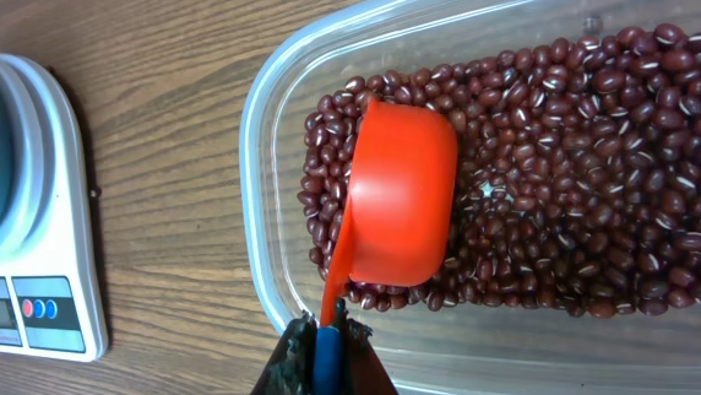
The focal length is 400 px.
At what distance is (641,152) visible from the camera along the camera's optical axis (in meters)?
0.125

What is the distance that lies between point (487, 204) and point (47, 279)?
28.9 centimetres

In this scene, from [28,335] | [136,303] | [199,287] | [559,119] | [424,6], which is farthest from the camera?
[28,335]

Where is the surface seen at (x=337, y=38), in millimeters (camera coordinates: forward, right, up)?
(123, -4, 49)

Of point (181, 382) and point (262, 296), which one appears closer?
point (262, 296)

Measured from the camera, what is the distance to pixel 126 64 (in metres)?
0.257

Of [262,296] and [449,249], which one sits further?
[449,249]

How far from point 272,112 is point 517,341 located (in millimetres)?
140

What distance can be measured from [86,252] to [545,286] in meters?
0.274

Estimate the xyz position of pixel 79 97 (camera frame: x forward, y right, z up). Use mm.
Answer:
(276, -195, 72)

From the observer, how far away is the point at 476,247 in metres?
0.154

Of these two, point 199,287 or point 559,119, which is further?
point 199,287

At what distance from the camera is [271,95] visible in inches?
5.18

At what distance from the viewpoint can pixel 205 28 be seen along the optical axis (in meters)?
0.231

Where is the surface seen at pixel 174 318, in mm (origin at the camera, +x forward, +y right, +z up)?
(249, -112, -77)

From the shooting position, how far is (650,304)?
0.413ft

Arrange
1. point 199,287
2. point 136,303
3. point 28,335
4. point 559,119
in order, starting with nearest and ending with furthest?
point 559,119 < point 199,287 < point 136,303 < point 28,335

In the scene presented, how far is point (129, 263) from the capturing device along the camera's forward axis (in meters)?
0.263

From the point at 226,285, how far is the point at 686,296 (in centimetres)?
20.8

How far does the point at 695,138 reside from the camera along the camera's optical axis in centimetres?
11.8

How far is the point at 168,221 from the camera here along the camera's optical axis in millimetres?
249

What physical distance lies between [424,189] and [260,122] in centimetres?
5.9

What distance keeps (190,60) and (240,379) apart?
0.633 ft
